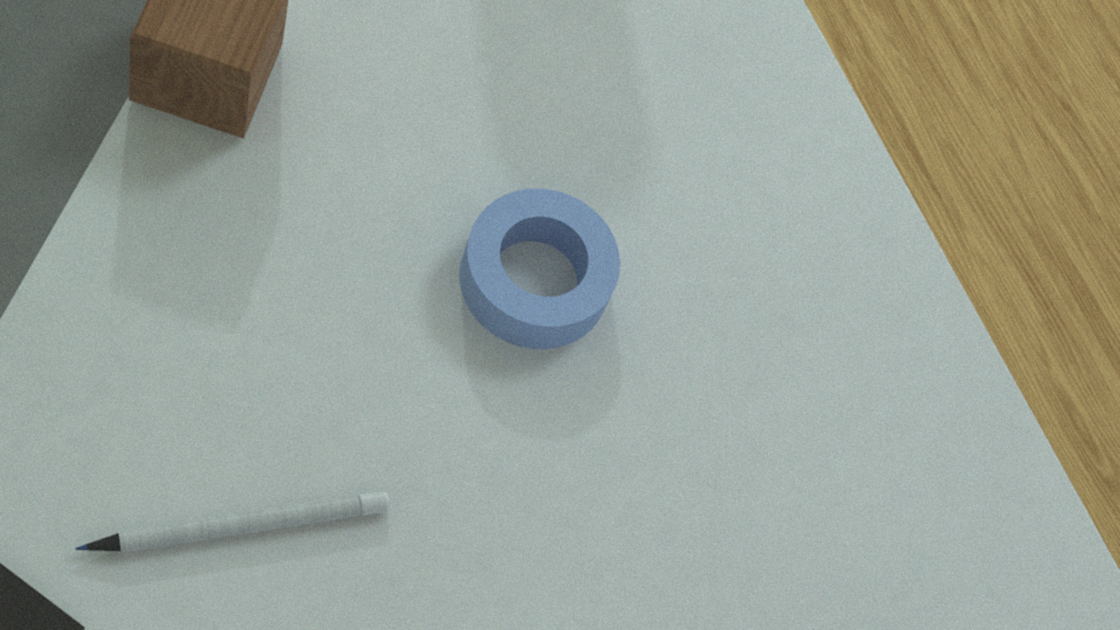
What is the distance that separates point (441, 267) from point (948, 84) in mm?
1078

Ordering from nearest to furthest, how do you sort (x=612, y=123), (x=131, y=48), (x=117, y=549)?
(x=117, y=549) → (x=131, y=48) → (x=612, y=123)

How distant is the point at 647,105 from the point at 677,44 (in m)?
0.03

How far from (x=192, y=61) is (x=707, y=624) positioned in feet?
0.86

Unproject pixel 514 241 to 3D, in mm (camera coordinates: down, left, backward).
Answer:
(-27, 17, -735)

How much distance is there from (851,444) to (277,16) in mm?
255

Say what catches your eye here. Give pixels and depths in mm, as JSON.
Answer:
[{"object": "block", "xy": [206, 59], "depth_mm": 695}]

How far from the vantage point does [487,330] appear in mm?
719

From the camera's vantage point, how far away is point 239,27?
2.305 feet

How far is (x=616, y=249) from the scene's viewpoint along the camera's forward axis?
72.2 cm

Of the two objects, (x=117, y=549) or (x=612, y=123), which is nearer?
(x=117, y=549)

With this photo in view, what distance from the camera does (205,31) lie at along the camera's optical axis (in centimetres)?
69.9

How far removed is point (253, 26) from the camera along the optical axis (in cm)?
70.4

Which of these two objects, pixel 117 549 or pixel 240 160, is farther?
pixel 240 160

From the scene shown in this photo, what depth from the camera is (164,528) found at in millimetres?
657

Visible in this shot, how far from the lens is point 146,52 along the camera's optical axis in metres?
0.70

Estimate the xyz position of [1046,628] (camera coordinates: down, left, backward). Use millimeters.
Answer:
(110, -171, -712)

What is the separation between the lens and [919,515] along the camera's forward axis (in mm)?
721
